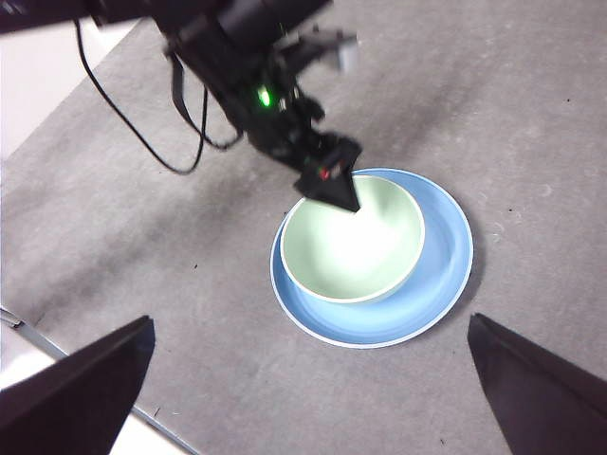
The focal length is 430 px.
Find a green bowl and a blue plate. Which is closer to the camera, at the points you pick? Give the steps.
Green bowl: at (344, 256), depth ≈ 44.2 cm
Blue plate: at (389, 321), depth ≈ 39.3 cm
Depths: 39.3 < 44.2
Answer: blue plate
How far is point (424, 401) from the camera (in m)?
0.358
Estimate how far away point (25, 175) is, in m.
0.691
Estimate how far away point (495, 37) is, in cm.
55.3
